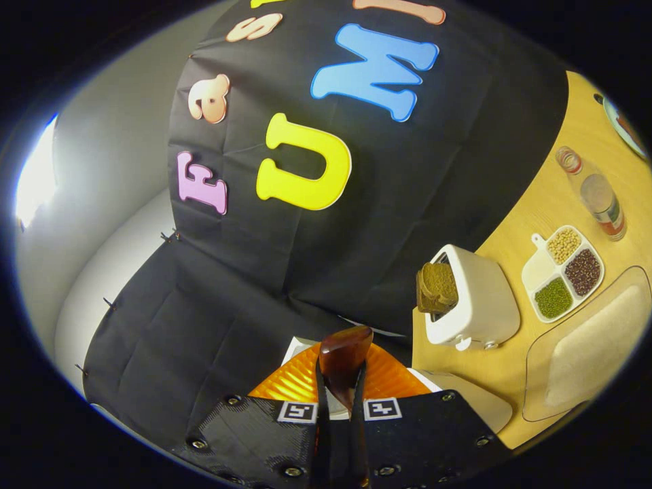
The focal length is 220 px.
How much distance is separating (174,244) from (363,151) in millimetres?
1023

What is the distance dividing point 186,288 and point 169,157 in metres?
0.754

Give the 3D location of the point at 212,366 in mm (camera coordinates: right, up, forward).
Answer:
(-532, -628, 755)

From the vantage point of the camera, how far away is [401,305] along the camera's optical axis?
2.573ft

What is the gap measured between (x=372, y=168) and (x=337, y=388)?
579 millimetres

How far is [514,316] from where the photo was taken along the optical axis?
0.865 ft

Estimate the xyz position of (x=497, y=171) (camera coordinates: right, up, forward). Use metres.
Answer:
(0.445, 0.222, 0.410)

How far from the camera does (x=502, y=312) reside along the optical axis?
267mm

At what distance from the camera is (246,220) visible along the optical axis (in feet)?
2.602

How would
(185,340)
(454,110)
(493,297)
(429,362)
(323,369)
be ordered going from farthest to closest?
(185,340) → (429,362) → (454,110) → (493,297) → (323,369)

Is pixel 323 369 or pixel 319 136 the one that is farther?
pixel 319 136

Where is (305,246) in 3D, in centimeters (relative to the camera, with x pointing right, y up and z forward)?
(-7.4, -1.0, 78.1)

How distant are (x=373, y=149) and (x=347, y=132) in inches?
3.50

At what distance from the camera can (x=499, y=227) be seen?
0.431 metres

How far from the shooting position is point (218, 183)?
75.7cm

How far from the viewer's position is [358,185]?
603 millimetres

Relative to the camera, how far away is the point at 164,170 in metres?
1.783

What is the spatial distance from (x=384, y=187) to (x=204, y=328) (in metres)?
1.029

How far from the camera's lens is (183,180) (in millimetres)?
795

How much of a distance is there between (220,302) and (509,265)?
3.793ft

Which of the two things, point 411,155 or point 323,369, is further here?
point 411,155

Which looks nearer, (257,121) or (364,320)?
(257,121)

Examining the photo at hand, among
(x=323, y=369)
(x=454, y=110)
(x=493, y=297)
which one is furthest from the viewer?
(x=454, y=110)
